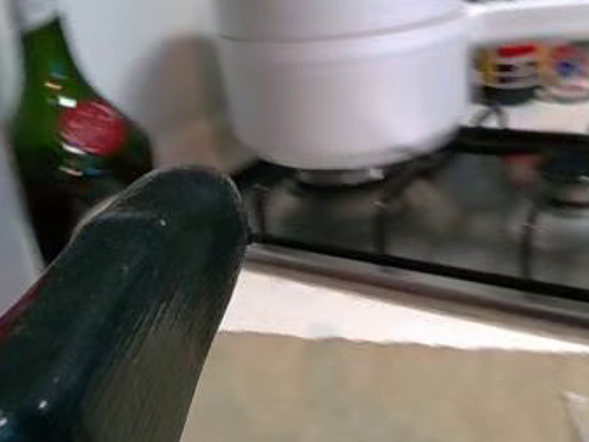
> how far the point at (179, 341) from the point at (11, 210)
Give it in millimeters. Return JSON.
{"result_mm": 251}
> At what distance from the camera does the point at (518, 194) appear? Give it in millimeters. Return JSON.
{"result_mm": 511}
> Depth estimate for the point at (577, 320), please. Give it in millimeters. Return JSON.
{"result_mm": 371}
